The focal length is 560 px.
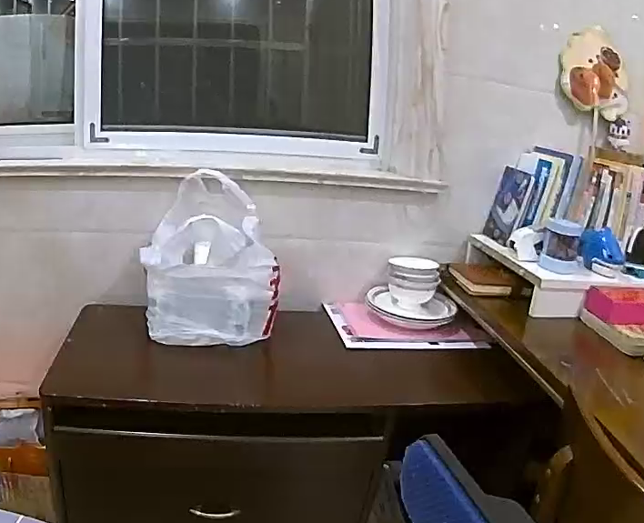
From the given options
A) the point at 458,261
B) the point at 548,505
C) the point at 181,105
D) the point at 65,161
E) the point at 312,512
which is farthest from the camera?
the point at 458,261

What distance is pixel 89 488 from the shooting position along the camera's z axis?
2.797ft

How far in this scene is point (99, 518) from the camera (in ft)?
2.889

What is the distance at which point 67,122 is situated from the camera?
1.209 meters

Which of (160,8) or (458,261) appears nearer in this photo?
(160,8)

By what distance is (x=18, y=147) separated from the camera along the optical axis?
1147mm

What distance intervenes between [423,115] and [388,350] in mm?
515

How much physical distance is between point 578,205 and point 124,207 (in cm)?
101.8

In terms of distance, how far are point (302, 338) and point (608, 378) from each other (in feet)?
1.960

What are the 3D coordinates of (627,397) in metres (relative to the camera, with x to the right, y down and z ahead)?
(0.488, 0.196, 0.764)

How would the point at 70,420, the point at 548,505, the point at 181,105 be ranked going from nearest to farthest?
the point at 548,505 → the point at 70,420 → the point at 181,105

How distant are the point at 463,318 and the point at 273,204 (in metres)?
0.510

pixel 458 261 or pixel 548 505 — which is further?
pixel 458 261

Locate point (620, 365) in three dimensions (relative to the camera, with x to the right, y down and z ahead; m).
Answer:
(0.535, 0.167, 0.874)

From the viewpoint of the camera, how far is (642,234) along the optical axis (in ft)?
3.931

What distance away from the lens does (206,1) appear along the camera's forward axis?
1.167m

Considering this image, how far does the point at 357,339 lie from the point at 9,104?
3.232 ft

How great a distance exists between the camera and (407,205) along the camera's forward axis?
127.9 cm

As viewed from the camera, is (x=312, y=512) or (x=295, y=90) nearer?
(x=312, y=512)

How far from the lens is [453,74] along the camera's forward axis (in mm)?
1216

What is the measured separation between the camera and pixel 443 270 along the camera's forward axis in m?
1.281

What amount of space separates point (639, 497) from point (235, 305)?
76.4 cm

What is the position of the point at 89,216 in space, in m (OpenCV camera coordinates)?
(-0.499, -0.101, 1.143)
